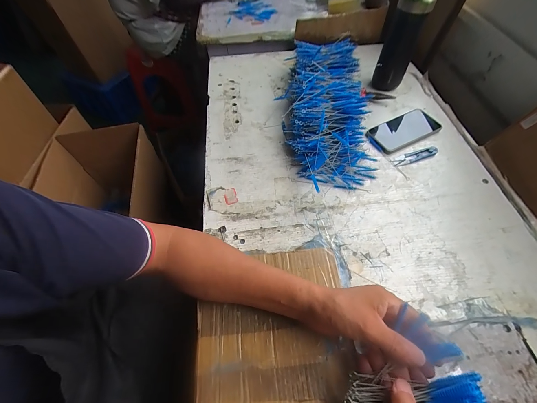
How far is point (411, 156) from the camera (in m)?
0.509
